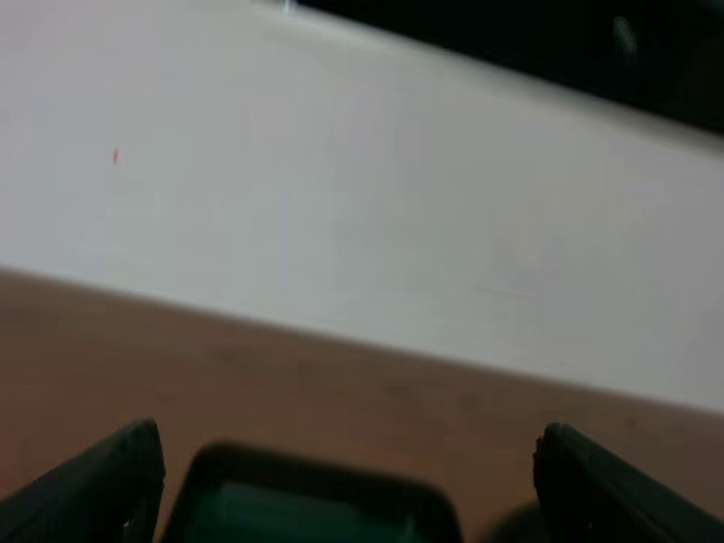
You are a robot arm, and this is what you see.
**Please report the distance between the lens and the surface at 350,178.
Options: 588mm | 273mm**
588mm

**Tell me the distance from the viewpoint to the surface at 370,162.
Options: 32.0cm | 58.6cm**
58.6cm

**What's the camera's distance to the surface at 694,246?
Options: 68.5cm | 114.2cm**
68.5cm

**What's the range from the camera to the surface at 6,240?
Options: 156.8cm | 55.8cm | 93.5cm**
55.8cm

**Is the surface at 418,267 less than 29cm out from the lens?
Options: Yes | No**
No

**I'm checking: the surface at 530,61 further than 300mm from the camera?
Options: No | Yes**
Yes

